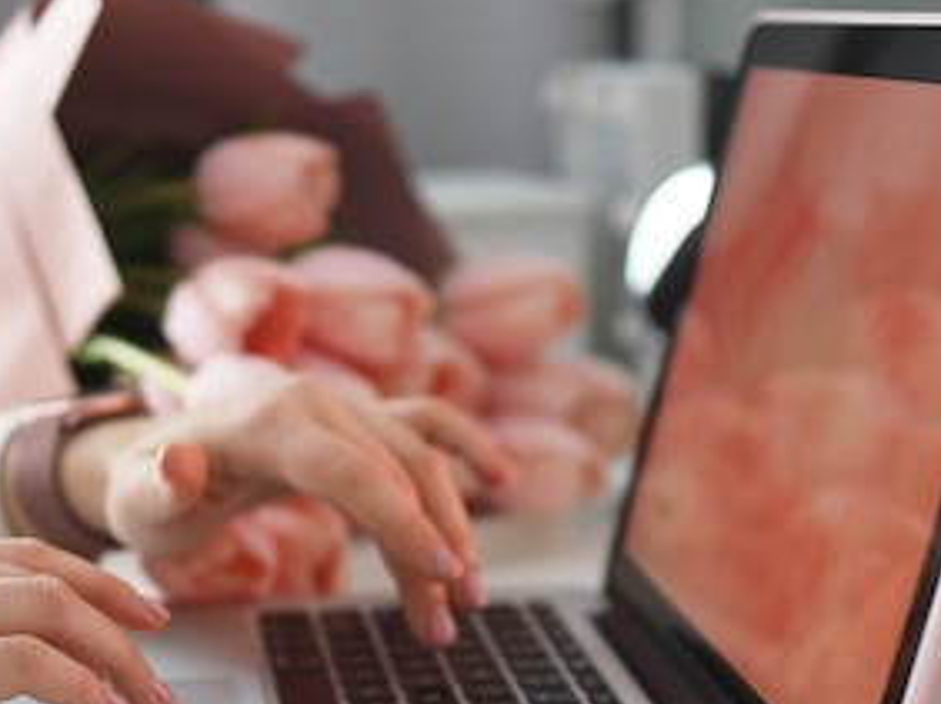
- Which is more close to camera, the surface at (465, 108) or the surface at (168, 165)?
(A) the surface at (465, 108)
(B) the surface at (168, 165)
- B
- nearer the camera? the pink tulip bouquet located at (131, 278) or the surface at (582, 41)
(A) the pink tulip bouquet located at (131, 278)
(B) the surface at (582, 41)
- A
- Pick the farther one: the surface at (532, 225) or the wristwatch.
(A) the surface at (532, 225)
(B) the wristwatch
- A
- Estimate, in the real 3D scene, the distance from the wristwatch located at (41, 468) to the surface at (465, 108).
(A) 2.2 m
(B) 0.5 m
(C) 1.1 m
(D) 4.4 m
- B
